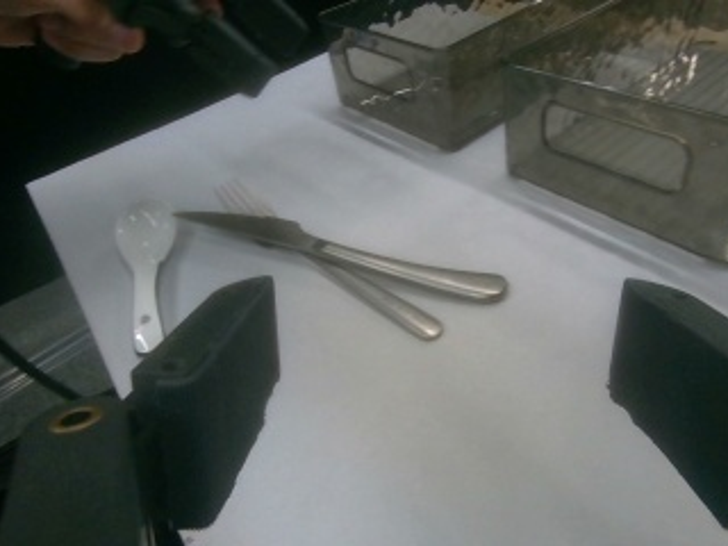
From the viewpoint of this photo, the surface at 526,324 is 23.6 centimetres away.
From the viewpoint of this photo, the surface at 51,428 is 6.3 centimetres away.
From the viewpoint of this photo, the surface at 524,69 is 26.5 centimetres away.
From the viewpoint of this photo, the surface at 651,513 is 16.6 centimetres away.
From the viewpoint of this photo, the surface at 690,39 is 39.5 centimetres away.
From the viewpoint of this photo, the surface at 299,228 is 31.1 centimetres away.
